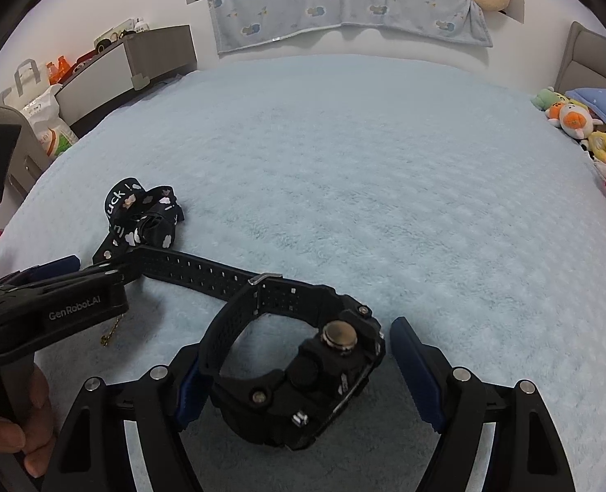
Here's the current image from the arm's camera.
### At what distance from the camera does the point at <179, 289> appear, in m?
0.127

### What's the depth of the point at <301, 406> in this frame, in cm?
5.9

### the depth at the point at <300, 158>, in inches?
8.0

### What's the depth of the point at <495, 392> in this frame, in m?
0.056

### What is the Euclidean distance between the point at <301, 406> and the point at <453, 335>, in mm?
82

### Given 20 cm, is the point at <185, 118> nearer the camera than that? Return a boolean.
False

